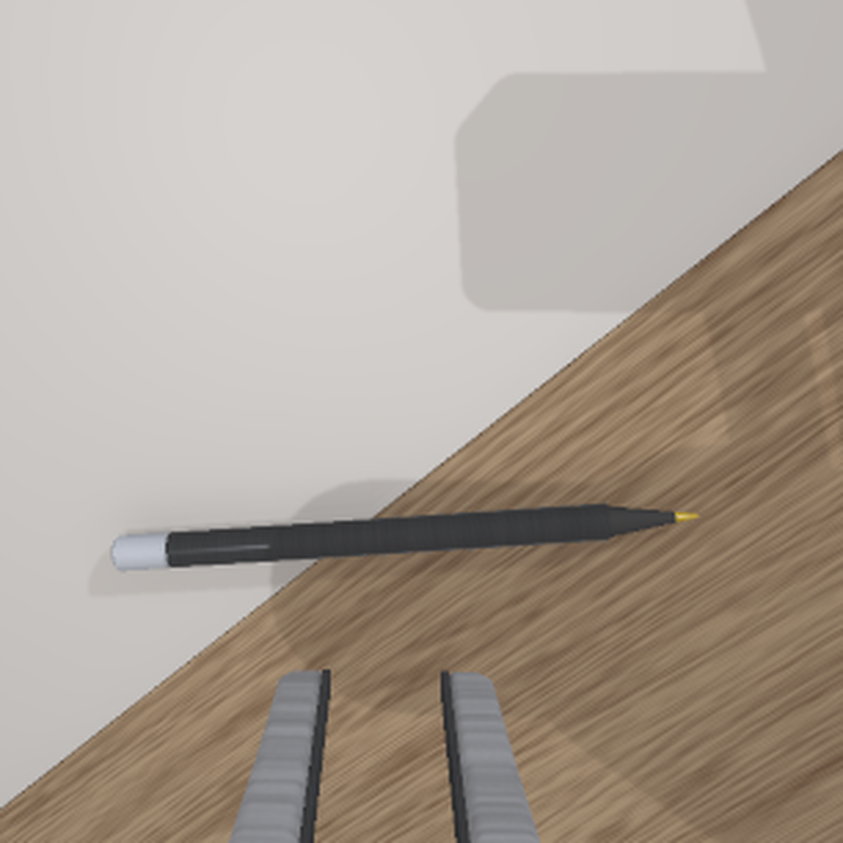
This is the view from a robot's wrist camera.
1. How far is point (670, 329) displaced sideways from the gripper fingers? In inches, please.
2.6 inches to the right
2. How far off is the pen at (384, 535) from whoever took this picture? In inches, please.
7.8 inches
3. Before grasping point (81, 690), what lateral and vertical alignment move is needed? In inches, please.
3.4 inches to the left, then 2.8 inches down
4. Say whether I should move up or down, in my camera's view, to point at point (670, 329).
Up
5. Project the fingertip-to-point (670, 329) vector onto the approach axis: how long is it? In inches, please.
3.6 inches
